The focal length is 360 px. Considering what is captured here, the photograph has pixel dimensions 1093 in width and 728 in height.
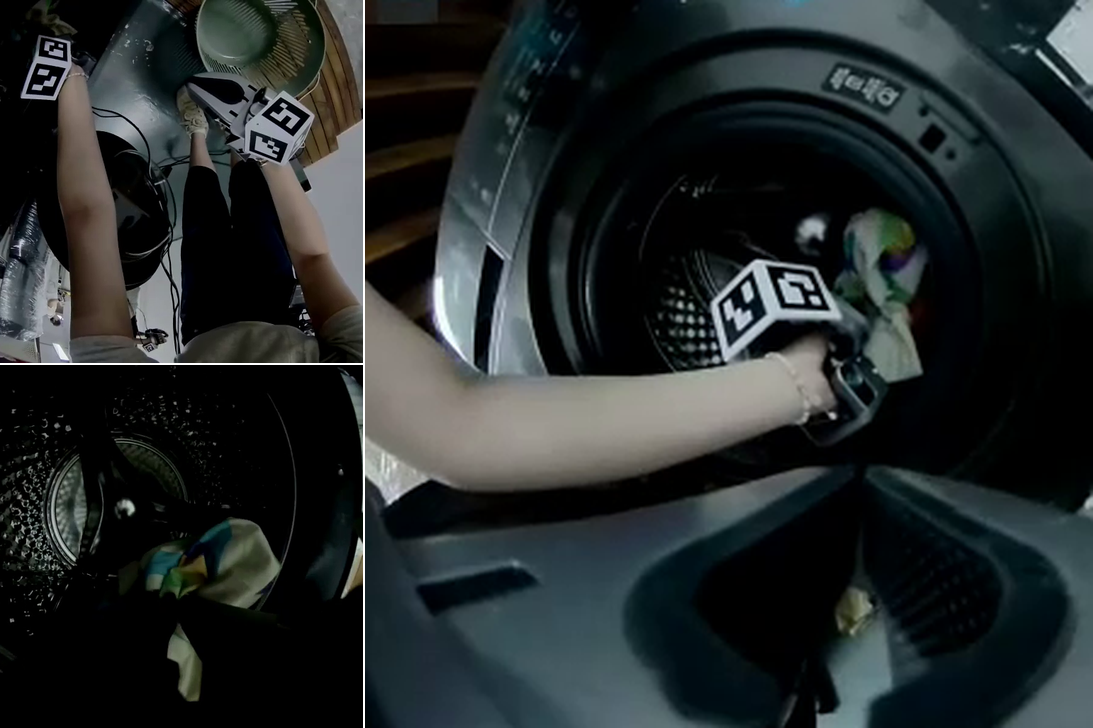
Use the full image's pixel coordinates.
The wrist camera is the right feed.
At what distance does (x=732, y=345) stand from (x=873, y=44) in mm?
255

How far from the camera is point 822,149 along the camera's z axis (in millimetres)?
242

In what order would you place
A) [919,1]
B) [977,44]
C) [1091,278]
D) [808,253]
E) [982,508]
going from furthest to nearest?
[808,253]
[977,44]
[1091,278]
[919,1]
[982,508]

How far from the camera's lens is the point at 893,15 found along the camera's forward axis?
0.17 meters

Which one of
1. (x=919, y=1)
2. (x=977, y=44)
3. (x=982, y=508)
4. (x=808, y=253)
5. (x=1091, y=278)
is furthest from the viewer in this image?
(x=808, y=253)

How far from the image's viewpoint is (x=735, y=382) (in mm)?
280

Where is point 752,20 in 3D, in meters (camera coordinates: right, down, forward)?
(-0.005, -0.239, 0.198)

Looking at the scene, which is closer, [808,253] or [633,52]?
[633,52]

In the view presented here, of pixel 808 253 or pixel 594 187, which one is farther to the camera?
pixel 808 253

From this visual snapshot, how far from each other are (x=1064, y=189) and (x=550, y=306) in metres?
0.49

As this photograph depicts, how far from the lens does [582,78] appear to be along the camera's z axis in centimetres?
25.7

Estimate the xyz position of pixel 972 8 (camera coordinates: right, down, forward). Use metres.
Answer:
(0.230, -0.387, 0.217)

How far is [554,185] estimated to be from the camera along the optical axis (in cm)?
31.1

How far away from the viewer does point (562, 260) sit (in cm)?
35.1

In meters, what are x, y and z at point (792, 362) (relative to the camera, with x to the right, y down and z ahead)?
(0.050, 0.000, 0.295)

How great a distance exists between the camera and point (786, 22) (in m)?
0.19

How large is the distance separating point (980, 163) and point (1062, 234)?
100mm

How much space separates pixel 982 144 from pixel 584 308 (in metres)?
0.39

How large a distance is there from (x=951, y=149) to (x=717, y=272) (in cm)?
60.6

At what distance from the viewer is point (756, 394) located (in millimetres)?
279

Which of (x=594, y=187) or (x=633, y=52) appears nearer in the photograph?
(x=633, y=52)

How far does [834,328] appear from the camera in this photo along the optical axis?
0.30 meters

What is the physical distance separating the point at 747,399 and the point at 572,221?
22.4 cm
